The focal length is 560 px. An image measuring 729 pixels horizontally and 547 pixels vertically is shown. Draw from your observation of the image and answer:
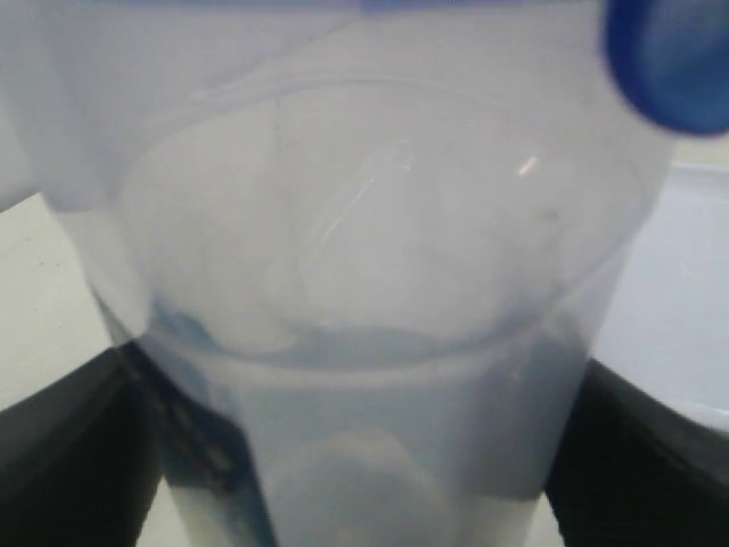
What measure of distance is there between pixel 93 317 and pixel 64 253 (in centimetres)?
6.8

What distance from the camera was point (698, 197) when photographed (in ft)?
0.984

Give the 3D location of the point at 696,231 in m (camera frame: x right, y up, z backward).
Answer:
(0.162, 0.008, -0.275)

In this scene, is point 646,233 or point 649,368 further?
point 646,233

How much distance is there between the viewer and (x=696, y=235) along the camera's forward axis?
0.272 metres

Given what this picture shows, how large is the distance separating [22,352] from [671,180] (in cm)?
33.7

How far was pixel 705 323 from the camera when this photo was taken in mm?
223

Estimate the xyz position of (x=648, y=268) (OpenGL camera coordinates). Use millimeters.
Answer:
(129, -9, -255)

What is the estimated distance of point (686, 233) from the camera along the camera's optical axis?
275 mm

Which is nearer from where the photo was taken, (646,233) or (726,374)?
(726,374)

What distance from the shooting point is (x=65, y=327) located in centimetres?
25.4

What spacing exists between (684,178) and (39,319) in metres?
0.341

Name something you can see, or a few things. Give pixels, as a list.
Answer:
- container (366, 286)

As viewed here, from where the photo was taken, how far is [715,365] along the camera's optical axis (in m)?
0.205

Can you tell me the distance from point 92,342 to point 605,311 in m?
0.217

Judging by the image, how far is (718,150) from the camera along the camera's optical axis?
344 mm

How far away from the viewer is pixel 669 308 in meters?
0.232
